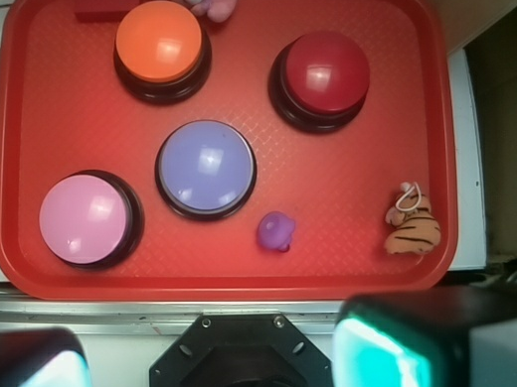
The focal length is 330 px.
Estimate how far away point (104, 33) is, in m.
0.28
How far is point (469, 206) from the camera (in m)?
0.28
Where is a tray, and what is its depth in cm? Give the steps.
Pixel: (12, 136)
Opposite edges: (224, 25), (224, 300)
Size in the image = 300 - 25 = 275 px
True size: about 23.8 cm
Distance = focal length * true size / size in the image = 330 * 23.8 / 275 = 28.6 cm
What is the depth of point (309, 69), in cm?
25.0
